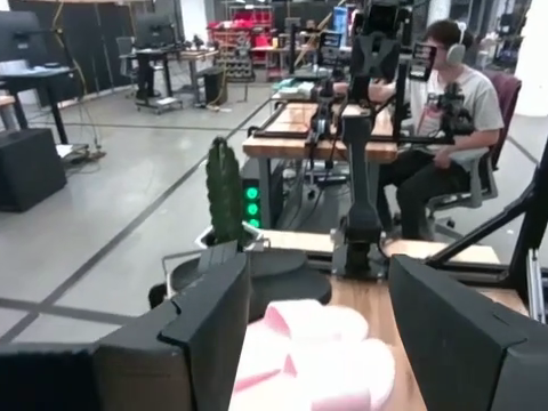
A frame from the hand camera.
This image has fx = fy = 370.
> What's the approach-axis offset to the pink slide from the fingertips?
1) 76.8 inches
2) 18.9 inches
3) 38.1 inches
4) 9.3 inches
4) 9.3 inches
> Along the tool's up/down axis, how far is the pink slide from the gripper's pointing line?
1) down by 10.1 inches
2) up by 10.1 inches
1) down by 10.1 inches
